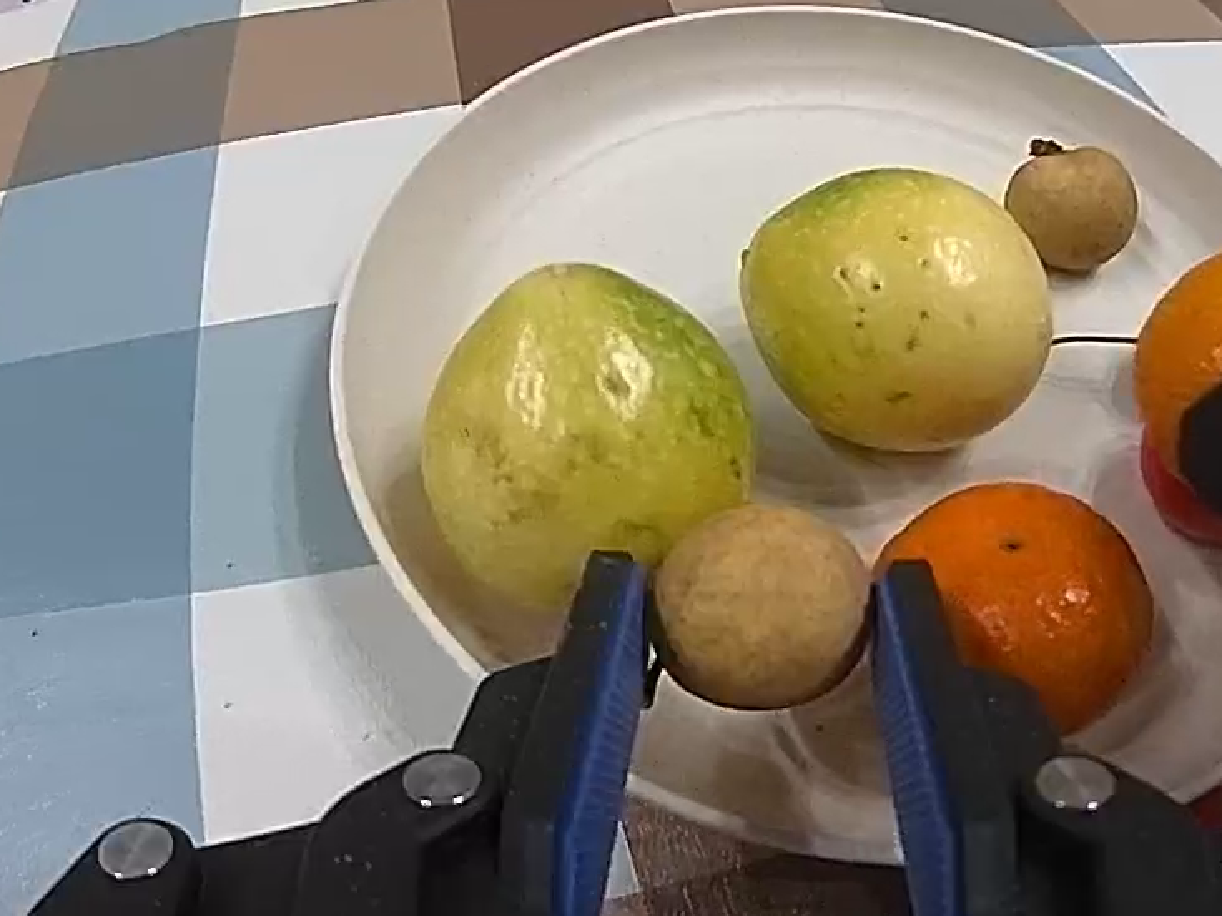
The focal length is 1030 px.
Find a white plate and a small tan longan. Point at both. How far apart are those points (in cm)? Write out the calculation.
White plate: at (622, 112), depth ≈ 24.8 cm
Small tan longan: at (763, 630), depth ≈ 11.6 cm
Gap in the image plane ≈ 9.4 cm
Depth gap = 24.8 - 11.6 = 13.2 cm
Distance = sqrt(gap in the image plane^2 + depth gap^2) = sqrt(9.4^2 + 13.2^2) = 16.2 cm
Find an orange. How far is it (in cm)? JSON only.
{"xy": [1029, 602], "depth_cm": 14.8}
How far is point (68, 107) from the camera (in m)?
0.263
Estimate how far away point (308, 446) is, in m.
0.201
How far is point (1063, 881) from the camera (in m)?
0.070
